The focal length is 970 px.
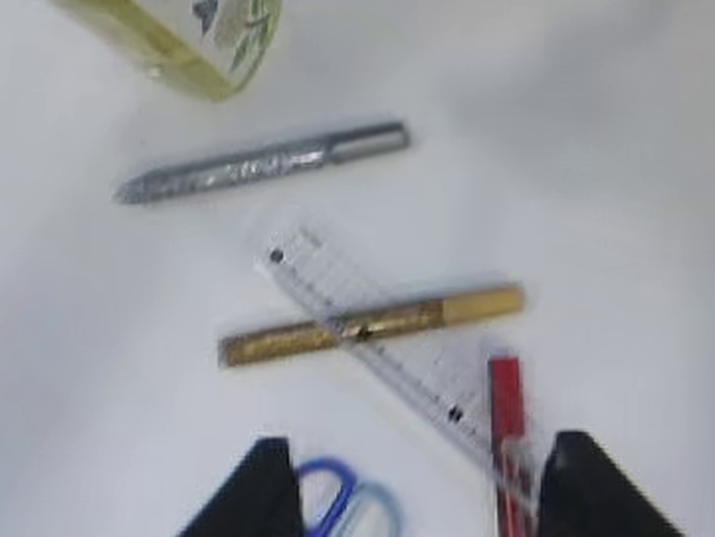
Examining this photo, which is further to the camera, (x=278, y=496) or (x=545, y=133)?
(x=545, y=133)

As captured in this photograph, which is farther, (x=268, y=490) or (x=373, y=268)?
(x=373, y=268)

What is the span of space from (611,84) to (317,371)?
17.6cm

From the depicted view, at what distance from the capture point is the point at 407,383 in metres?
0.411

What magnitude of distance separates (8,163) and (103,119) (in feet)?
0.161

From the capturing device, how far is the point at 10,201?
45.9cm

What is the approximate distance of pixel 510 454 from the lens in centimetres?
38.8

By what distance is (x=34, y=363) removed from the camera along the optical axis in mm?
447

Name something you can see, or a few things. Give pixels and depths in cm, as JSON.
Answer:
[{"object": "ruler", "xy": [381, 339], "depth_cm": 41.3}]

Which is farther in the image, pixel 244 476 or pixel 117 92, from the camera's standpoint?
pixel 117 92

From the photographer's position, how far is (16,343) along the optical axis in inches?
17.72

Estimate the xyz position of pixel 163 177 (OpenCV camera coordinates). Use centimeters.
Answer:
(-8.6, -4.1, 44.1)

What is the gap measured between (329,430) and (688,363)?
0.152 metres

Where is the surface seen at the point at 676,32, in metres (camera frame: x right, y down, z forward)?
(0.136, -0.101, 0.408)

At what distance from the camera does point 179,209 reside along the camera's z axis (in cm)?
44.2

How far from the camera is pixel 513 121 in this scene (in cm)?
41.7

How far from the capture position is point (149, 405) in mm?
434

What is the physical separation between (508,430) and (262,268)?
0.128 meters
